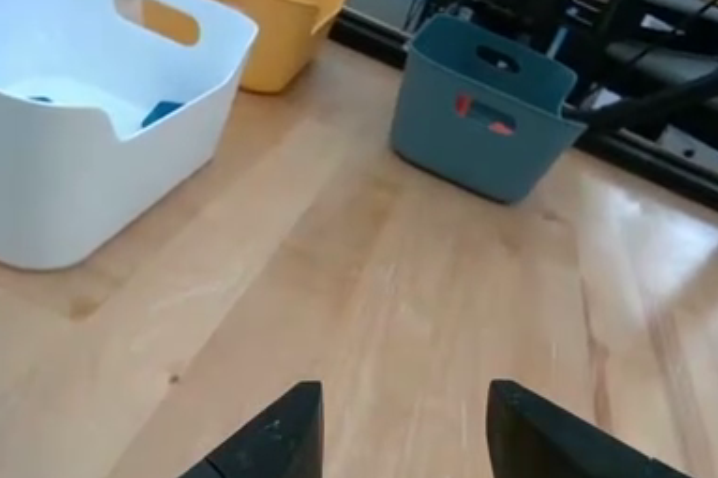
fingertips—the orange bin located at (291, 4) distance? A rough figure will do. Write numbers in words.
forty centimetres
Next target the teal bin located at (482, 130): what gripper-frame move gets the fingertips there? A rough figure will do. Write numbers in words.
nine centimetres right; three centimetres up; thirty-six centimetres forward
